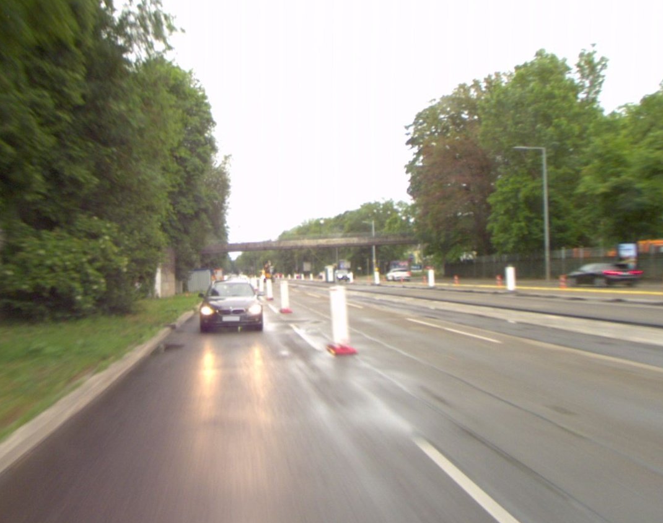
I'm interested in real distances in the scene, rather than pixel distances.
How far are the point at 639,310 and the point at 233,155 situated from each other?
5051 cm

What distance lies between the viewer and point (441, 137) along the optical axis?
65.3m

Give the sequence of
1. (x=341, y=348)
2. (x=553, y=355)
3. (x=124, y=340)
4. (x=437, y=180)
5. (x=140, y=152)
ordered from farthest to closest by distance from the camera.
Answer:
(x=437, y=180) > (x=140, y=152) > (x=124, y=340) > (x=341, y=348) > (x=553, y=355)

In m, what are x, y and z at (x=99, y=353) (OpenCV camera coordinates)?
(-4.50, 1.76, 10.09)

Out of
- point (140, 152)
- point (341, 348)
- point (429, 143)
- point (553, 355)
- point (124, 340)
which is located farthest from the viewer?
point (429, 143)

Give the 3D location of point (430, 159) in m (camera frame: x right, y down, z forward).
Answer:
(10.20, -11.47, 67.38)

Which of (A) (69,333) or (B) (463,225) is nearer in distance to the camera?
(A) (69,333)

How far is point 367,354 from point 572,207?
49.9 m

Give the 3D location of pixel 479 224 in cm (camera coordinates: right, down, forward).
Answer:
(1571, -409, 6830)

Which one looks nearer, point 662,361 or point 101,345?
point 662,361

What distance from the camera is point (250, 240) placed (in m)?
72.7

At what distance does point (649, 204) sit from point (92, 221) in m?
39.2

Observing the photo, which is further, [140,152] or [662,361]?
[140,152]

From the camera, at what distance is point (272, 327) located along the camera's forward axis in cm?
1410

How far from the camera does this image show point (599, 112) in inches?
2234

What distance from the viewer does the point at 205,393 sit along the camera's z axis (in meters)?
7.76

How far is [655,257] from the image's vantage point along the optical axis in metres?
40.7

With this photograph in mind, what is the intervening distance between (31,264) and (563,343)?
12.1 meters

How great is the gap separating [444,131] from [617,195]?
95.8 ft

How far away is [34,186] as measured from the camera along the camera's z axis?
13705mm

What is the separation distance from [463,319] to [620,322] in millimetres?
3257

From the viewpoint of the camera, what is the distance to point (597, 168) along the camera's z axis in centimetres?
4344

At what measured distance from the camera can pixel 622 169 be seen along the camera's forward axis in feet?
143
